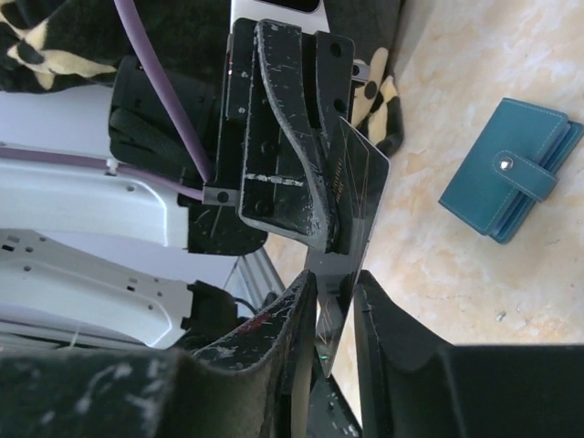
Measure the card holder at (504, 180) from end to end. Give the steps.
Real span ≈ 10.3 cm
Endpoints: (474, 228), (549, 109)
Span in pixels = √((549 - 474)² + (228 - 109)²) = 141 px
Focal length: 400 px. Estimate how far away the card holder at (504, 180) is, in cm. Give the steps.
Depth = focal length × real span / span in pixels = 400 × 10.3 / 141 = 29.2 cm
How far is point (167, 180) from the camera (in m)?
0.289
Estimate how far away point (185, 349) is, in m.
0.428
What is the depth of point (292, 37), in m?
0.193
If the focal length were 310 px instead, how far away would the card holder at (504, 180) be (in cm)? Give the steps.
Depth = focal length × real span / span in pixels = 310 × 10.3 / 141 = 22.6 cm
